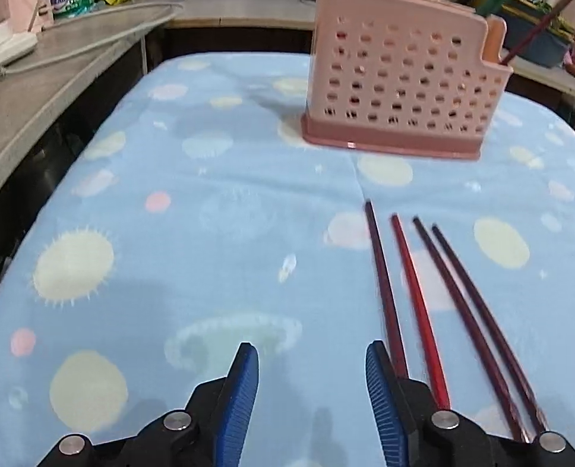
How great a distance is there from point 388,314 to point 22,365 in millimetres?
220

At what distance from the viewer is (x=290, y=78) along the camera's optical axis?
1.423ft

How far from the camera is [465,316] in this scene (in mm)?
201

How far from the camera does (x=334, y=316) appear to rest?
7.95 inches

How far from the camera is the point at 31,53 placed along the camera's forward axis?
1.195ft

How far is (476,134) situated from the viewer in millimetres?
319

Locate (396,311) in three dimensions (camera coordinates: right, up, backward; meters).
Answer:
(0.064, -0.046, -0.206)

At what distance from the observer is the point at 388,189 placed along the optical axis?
285 mm

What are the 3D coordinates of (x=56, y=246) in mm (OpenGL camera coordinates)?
(-167, -7, -225)

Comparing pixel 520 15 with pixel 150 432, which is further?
pixel 520 15

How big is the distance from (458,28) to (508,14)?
660 millimetres

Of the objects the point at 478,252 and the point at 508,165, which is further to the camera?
the point at 508,165

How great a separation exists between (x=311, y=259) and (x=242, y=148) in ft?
0.441

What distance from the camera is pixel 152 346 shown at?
18.2 centimetres

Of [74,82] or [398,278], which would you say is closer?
[398,278]

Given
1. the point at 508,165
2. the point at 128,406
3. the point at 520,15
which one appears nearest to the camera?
the point at 128,406

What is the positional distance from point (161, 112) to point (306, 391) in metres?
0.312

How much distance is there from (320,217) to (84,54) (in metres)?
0.334

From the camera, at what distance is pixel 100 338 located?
0.182 m

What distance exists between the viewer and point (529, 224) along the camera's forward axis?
270 mm

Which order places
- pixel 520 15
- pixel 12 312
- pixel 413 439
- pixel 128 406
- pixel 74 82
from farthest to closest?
pixel 520 15
pixel 74 82
pixel 12 312
pixel 128 406
pixel 413 439

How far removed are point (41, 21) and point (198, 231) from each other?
56.7 cm

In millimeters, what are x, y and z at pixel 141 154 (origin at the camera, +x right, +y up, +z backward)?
(-131, 71, -303)
